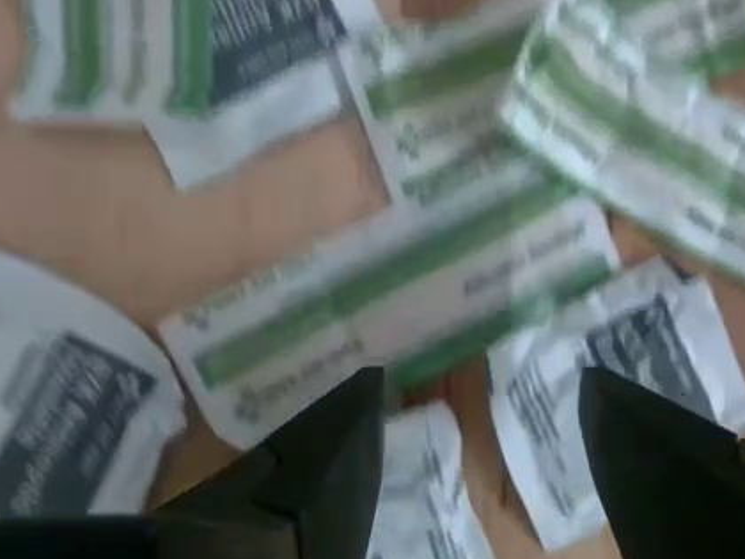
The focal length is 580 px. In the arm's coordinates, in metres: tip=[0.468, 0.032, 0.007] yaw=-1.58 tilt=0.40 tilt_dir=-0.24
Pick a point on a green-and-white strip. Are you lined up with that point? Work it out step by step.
Green-and-white strip: at (392, 299)
Going straight down, the gripper lands at: (482, 381)
Error right in the picture ≈ -0.018 m
Error up in the picture ≈ 0.017 m
Picture right, in the arm's axes = (cos(yaw), sin(yaw)) = (cos(-1.58), sin(-1.58)) = (-0.009, -1.000)
Picture up, in the arm's axes = (-sin(yaw), cos(yaw)) = (1.000, -0.009)
Move = error right × picture right + error up × picture up = -0.018 × (-0.009, -1.000) + 0.017 × (1.000, -0.009) = (0.017, 0.018) m
New position = tip + move = (0.468, 0.032) + (0.017, 0.018) = (0.485, 0.050) m
Distance to move = √(0.017² + 0.018²) = 0.025 m
Lined up (within 0.02 m)? 0.025 ≥ 0.02, so no
